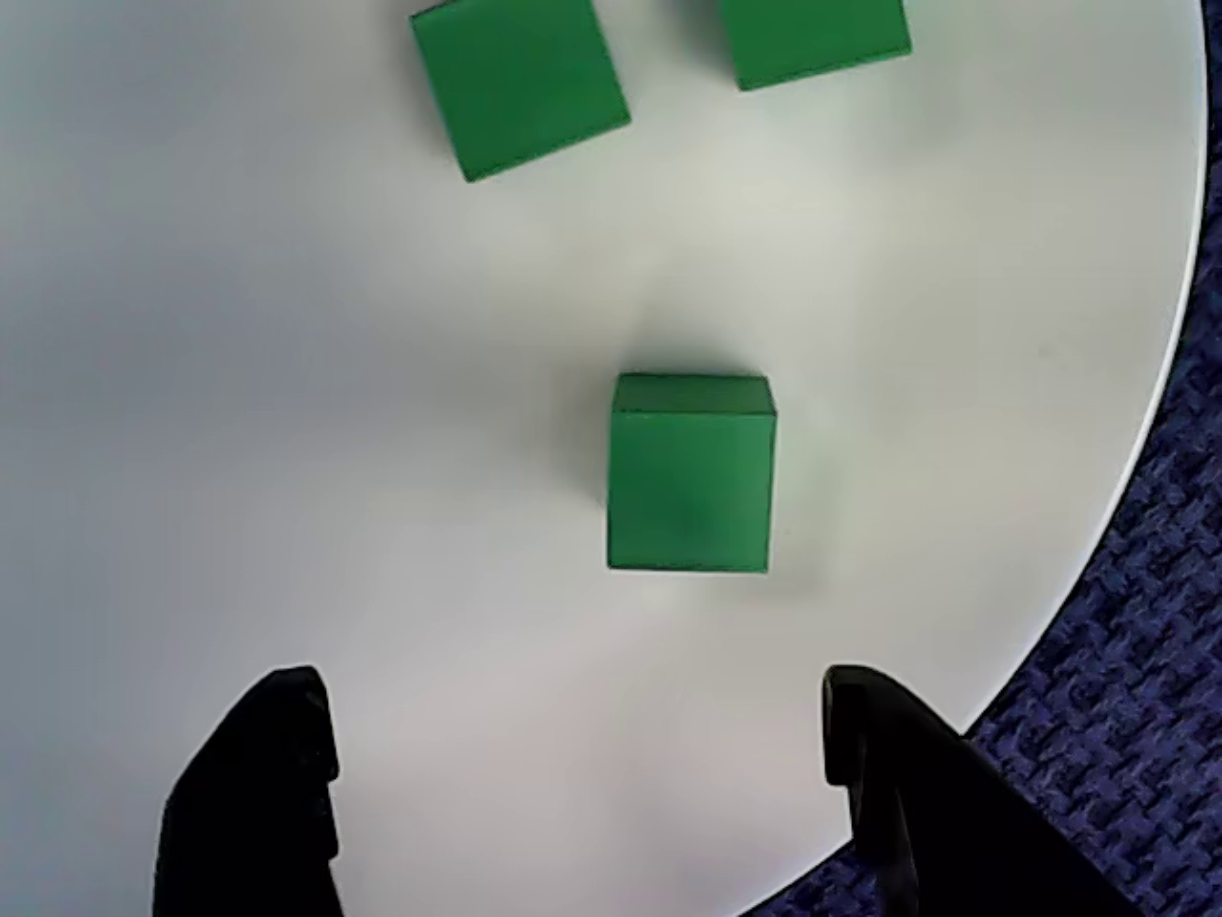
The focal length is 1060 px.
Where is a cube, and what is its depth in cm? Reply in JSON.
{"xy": [694, 438], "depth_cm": 12.8}
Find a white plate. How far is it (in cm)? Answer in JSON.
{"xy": [312, 363], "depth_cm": 14.0}
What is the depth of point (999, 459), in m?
0.152
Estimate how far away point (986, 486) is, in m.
0.153
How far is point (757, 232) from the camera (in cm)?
14.2
